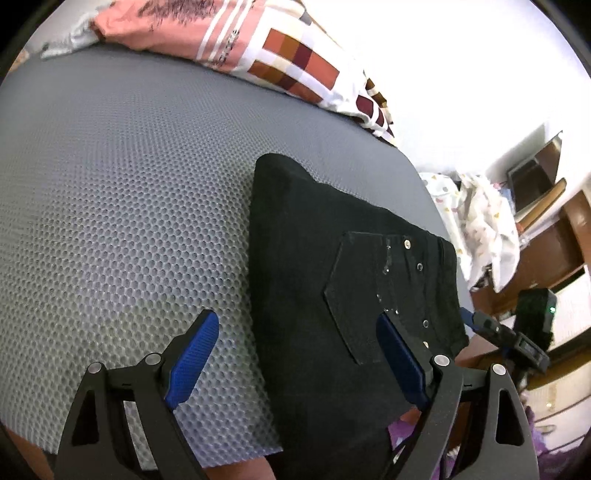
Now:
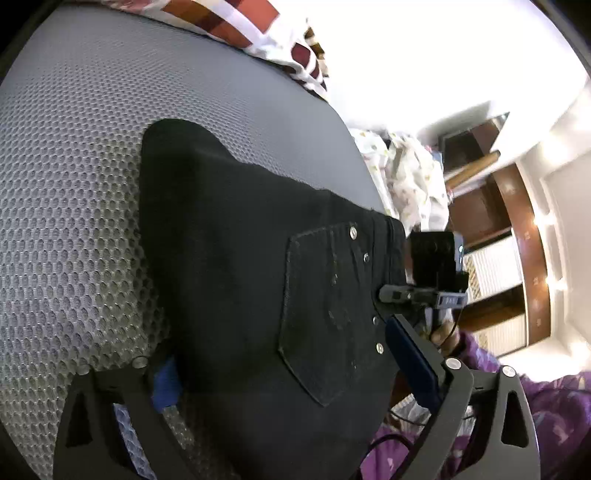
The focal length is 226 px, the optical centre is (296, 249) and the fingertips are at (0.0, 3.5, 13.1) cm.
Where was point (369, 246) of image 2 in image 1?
[422, 257]
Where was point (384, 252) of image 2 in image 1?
[436, 265]
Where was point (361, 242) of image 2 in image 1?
[415, 253]
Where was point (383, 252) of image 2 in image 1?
[436, 264]
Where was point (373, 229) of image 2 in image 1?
[426, 245]
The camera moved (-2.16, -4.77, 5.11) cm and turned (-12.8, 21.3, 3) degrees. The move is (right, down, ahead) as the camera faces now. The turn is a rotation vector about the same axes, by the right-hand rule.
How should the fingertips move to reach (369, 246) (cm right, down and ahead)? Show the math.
Same point in image 1: (422, 257)
Lens distortion: too large to triangulate
Estimated depth ≈ 21.5 cm
Right of the camera ≈ 7.2 cm
Down from the camera ≈ -0.3 cm
From the fingertips = (right, down, depth) - fingertips = (7.2, -0.3, 21.5) - (0.0, 3.5, 13.1) = (7.2, -3.8, 8.4) cm
Would closing now pinch that exact spot? no
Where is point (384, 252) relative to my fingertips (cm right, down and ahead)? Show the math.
Same point in image 1: (436, 265)
Lens distortion: too large to triangulate
Estimated depth ≈ 24.0 cm
Right of the camera ≈ 9.8 cm
Down from the camera ≈ 0.4 cm
From the fingertips = (right, down, depth) - fingertips = (9.8, 0.4, 24.0) - (0.0, 3.5, 13.1) = (9.8, -3.1, 10.9) cm
Would closing now pinch that exact spot? no
